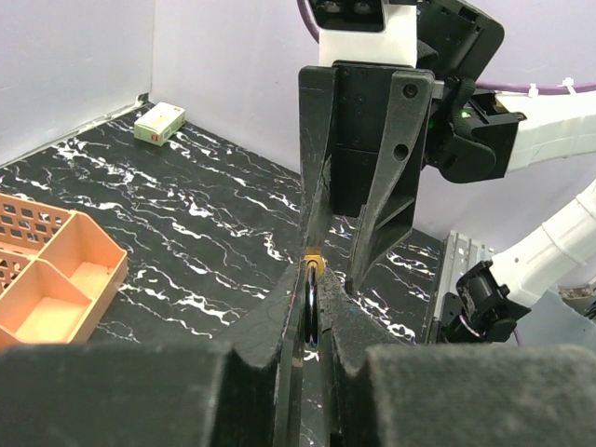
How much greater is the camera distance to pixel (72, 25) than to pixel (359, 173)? 43.2 centimeters
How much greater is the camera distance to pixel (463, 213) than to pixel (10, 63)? 17.6 centimeters
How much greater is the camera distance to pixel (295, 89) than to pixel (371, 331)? 70.9 centimeters
